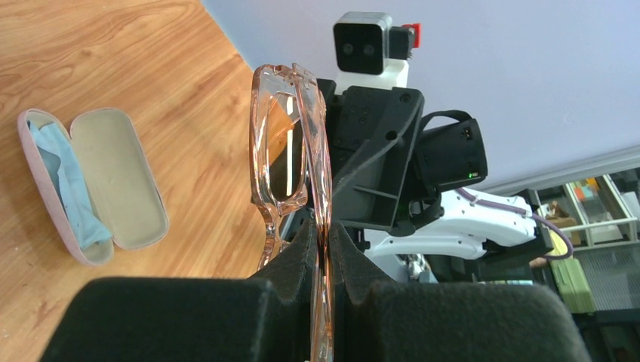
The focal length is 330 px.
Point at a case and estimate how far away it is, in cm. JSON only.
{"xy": [127, 205], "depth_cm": 37.5}
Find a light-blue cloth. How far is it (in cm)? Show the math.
Location: (92, 233)
Edges: (43, 126), (96, 242)
Apparent size = √((96 − 43)² + (242 − 126)²) = 128 px
Real size ≈ 12.1 cm
Distance from the camera = focal length × real size ÷ apparent size = 330 × 12.1 ÷ 128 = 31.2 cm
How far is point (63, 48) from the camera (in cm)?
37.0
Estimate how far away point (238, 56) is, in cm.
62.6
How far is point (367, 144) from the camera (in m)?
0.21
